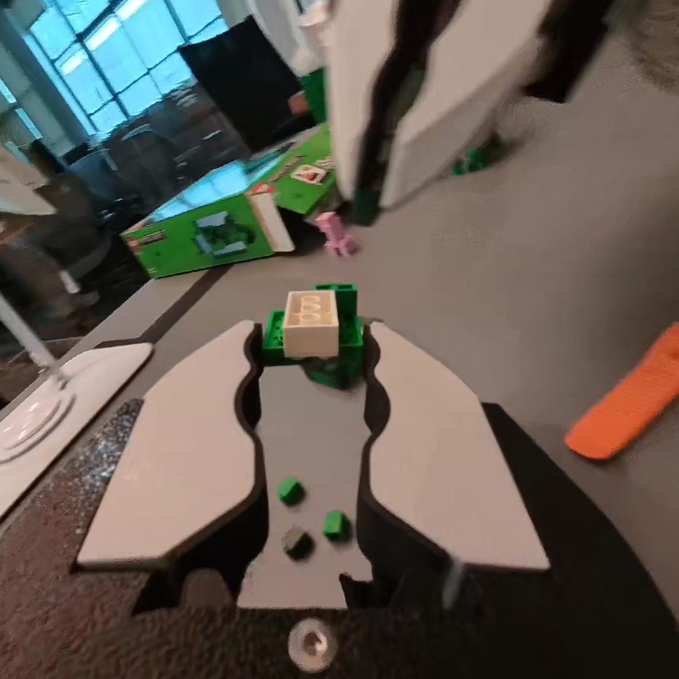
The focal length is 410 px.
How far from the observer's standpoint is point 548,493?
7.5cm

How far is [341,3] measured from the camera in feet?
0.440

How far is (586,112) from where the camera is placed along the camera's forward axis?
42.7 centimetres

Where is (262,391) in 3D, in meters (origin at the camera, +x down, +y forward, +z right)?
(0.036, 0.276, -0.054)

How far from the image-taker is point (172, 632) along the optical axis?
0.155 ft

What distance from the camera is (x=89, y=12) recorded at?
435.7 cm

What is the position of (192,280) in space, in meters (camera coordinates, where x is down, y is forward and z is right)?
(-0.076, 0.533, -0.196)

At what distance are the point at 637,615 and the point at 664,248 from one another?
9.23 inches

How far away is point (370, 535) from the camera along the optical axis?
0.073 m

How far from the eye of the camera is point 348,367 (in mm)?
242

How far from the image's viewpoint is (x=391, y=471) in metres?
0.077

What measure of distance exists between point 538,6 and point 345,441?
0.176 metres

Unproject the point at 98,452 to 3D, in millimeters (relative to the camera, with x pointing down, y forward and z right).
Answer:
(22, 75, -47)

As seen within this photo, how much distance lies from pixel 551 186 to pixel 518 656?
0.356m

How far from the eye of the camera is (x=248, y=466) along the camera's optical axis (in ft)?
0.247

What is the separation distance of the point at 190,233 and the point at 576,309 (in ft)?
1.417
